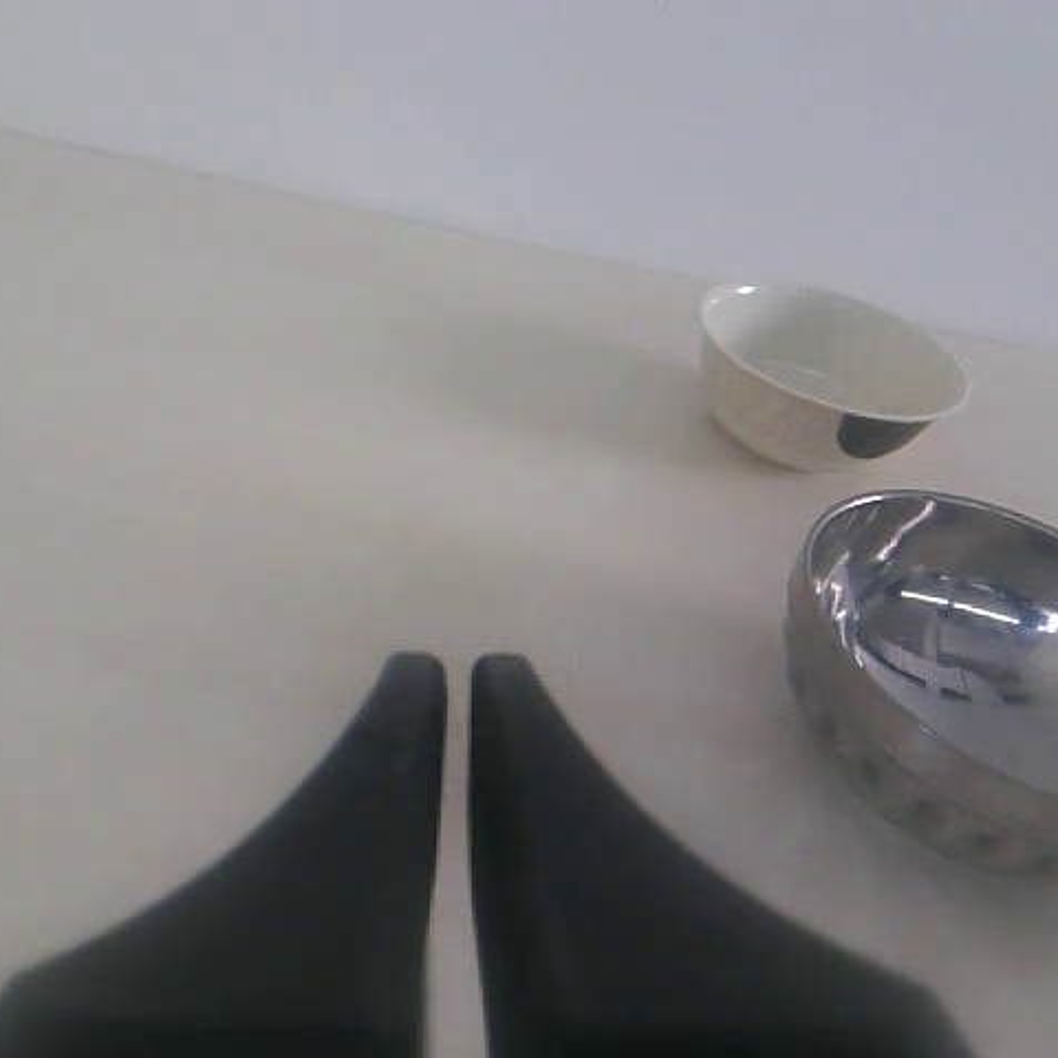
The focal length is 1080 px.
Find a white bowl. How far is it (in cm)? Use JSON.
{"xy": [818, 353], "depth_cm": 54.5}
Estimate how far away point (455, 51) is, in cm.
60.6
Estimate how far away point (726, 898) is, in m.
0.065
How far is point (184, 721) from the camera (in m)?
0.327
